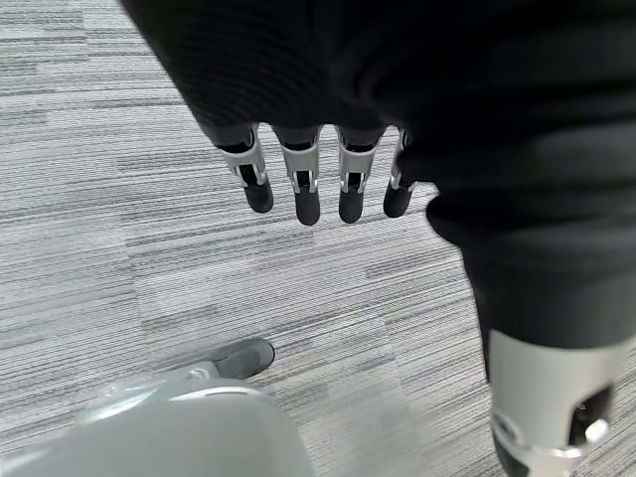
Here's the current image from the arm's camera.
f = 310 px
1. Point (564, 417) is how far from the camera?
6.5 centimeters
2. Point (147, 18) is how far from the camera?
5.7 centimeters
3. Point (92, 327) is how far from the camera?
47.9 centimeters
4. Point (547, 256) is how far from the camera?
5.1 centimeters
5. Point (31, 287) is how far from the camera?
46.8 centimeters
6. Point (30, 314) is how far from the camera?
46.2 centimeters
